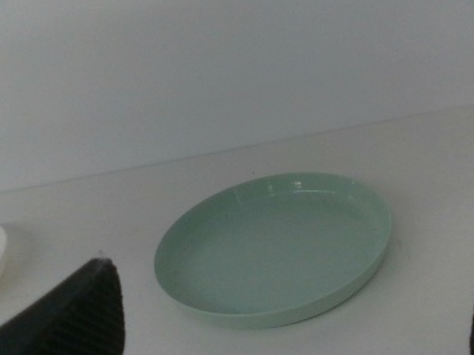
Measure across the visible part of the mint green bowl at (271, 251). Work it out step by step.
Physical size: about 18.0 cm
Opposite edges: (158, 280), (391, 221)
Apparent size = sqrt((391 - 158)^2 + (280 - 221)^2) = 240 px
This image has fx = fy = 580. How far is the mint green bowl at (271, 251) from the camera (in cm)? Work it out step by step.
Distance = focal length * physical size / apparent size = 580 * 18.0 / 240 = 43.5 cm
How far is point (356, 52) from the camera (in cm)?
60.4
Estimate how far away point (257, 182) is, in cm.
52.8
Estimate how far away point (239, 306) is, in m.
0.400
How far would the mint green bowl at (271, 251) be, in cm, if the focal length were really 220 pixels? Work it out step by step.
Distance = focal length * physical size / apparent size = 220 * 18.0 / 240 = 16.5 cm
